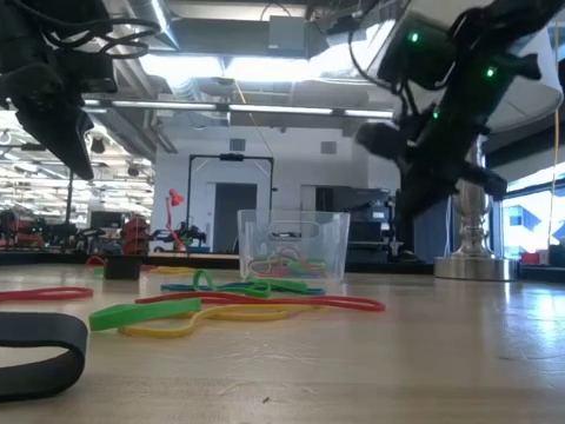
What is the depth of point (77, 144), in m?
0.421
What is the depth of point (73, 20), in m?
0.425
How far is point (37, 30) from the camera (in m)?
0.418
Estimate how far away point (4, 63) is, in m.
0.398
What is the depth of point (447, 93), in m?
0.414
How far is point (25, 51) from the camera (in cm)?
40.0
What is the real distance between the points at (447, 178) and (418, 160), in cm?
5.2
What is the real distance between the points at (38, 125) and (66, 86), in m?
0.063
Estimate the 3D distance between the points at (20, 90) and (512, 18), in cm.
46.7
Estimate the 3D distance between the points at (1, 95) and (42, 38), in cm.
12.6
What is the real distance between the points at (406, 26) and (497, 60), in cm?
9.5
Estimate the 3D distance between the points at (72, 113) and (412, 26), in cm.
37.0
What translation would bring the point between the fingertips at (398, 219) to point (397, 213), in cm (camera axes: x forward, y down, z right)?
-0.6, -0.8, -0.4
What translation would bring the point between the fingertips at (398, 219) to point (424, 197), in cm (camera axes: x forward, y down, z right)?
-3.3, -2.7, 1.9
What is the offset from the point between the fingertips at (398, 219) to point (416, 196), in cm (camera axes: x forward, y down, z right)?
-4.1, -2.9, 0.6
